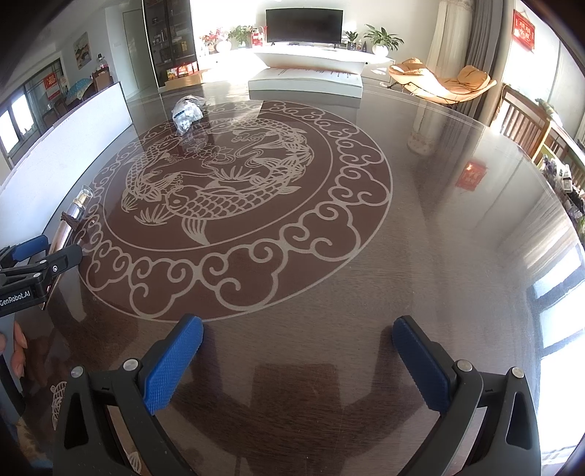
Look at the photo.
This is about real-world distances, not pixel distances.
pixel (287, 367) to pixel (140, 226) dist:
7.5 in.
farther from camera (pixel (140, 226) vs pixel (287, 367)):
Pixel (140, 226).
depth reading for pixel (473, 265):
6.4 in.
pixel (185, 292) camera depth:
6.0 in.
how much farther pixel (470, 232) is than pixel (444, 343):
2.2 in.
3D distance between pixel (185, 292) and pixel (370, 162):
9.2 in.
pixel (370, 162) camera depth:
9.4 in.
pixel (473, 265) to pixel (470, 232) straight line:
1.7 in.
